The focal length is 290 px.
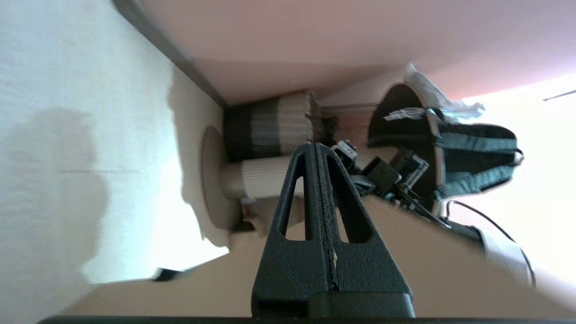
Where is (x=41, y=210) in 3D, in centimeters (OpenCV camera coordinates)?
(-32.6, 5.9, 38.4)

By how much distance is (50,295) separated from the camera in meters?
0.382

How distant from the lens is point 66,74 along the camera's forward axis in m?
0.461

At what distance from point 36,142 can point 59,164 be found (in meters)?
0.046

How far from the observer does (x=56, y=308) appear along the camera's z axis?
390 mm

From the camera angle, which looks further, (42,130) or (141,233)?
(141,233)

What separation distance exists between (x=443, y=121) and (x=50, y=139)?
3.216 ft

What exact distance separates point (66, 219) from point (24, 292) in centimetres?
10.9

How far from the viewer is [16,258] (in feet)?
1.117

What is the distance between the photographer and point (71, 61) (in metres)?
0.476

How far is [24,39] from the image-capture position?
0.390m

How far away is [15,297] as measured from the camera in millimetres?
334

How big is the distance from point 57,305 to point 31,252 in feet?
0.288

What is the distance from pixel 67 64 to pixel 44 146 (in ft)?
0.496

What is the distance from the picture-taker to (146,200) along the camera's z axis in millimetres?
649

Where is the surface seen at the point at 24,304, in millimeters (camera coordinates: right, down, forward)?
(-310, 163, 343)

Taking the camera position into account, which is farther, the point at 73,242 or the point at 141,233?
the point at 141,233

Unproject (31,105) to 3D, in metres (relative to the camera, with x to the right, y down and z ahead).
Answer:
(-0.342, -0.080, 0.387)

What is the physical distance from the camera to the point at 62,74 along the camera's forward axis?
17.80 inches

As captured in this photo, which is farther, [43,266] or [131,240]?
[131,240]

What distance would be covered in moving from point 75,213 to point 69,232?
3.2 centimetres
